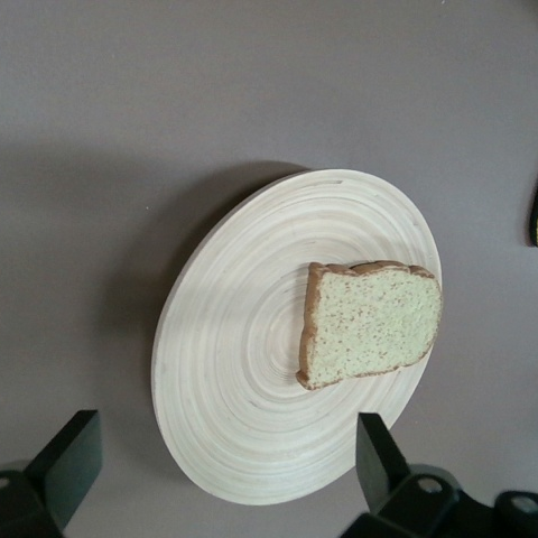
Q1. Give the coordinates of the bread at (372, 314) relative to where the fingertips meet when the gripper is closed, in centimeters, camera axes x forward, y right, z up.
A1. (23.6, 11.8, 2.5)

